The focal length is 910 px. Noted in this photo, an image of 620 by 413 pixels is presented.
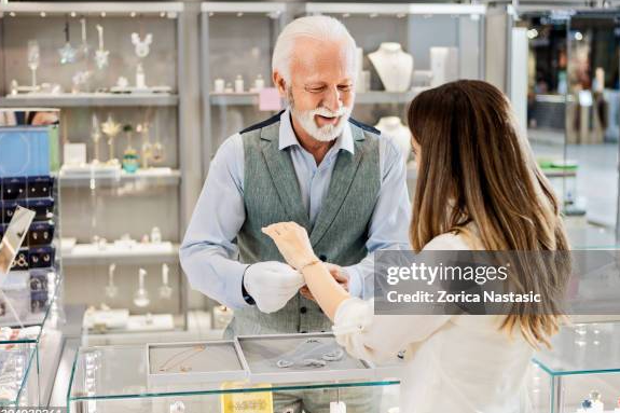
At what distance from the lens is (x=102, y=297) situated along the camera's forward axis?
5.87 metres

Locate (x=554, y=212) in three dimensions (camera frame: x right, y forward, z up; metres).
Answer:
(0.45, 1.68, -0.01)

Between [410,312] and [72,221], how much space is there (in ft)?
14.9

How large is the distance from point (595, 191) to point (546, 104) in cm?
71

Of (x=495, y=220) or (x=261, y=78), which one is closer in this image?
(x=495, y=220)

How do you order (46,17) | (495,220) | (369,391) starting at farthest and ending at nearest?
(46,17), (369,391), (495,220)

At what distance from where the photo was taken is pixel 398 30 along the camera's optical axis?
5.91 metres

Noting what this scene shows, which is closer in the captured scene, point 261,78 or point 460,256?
point 460,256

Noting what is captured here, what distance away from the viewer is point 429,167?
1.65 m

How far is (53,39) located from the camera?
5.70 meters

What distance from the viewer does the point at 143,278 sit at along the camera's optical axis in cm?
593

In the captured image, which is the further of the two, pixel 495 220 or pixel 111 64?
pixel 111 64

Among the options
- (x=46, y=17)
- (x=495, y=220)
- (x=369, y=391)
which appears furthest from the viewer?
(x=46, y=17)

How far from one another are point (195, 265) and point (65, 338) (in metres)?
0.79

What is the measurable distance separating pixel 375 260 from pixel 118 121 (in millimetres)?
3692

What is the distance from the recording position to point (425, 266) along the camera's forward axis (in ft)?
5.56

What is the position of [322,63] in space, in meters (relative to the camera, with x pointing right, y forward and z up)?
(0.04, 2.51, 0.40)

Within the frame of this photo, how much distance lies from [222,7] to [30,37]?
3.99 feet

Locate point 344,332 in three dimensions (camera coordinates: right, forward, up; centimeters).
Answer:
(7, 171, -24)

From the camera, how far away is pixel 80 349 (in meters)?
2.12

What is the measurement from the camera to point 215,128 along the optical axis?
5880mm

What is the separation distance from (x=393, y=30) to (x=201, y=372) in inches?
169

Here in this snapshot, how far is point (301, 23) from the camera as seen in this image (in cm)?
255
